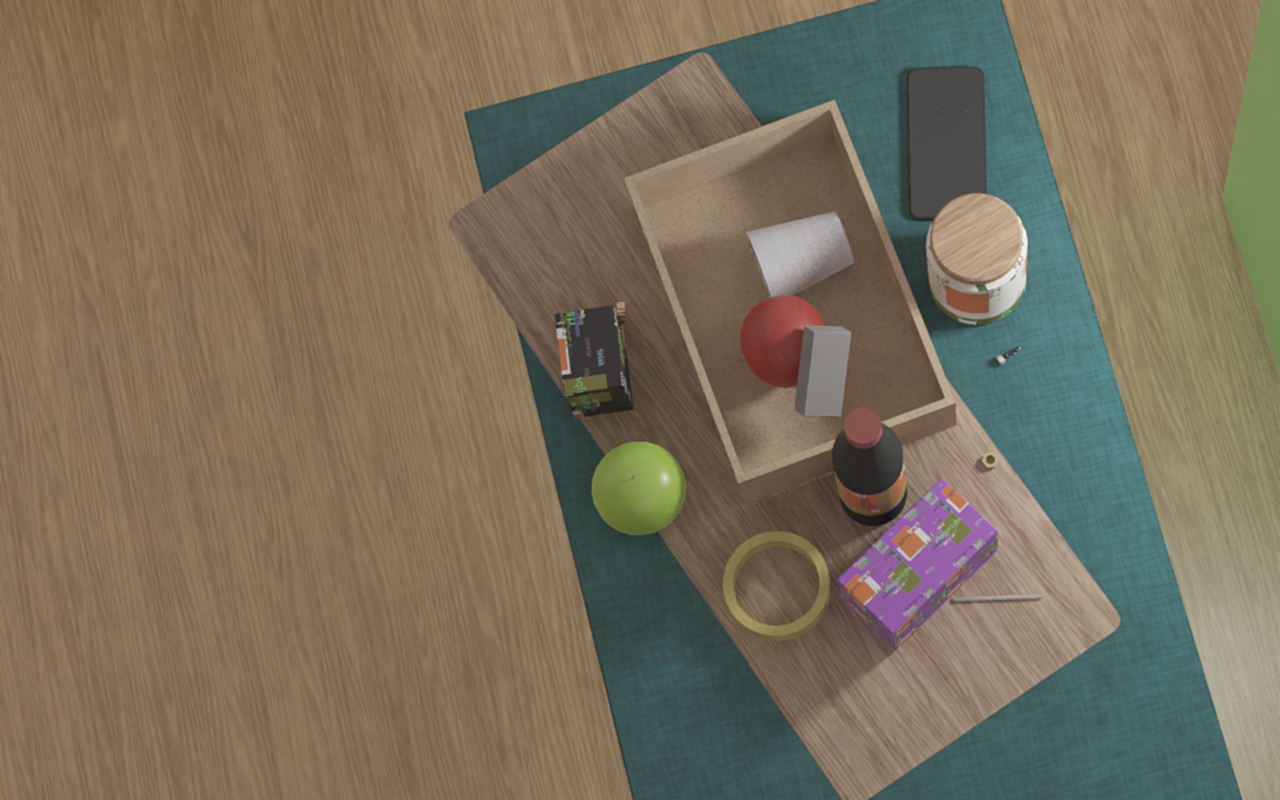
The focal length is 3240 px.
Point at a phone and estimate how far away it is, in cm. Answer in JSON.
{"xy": [945, 137], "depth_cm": 293.5}
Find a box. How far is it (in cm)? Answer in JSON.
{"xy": [594, 361], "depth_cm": 283.7}
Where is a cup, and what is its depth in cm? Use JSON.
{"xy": [800, 253], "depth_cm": 285.8}
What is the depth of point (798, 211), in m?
2.936
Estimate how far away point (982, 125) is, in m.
2.934
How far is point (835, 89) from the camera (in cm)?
296.7
